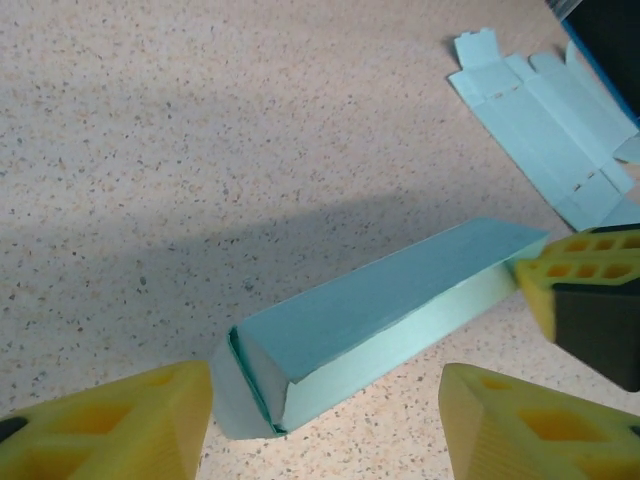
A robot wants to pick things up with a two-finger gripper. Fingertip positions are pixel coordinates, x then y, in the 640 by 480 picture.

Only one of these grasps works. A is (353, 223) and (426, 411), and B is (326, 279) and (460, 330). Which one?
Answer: A

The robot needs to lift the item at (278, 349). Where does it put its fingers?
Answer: [[363, 244], [434, 372]]

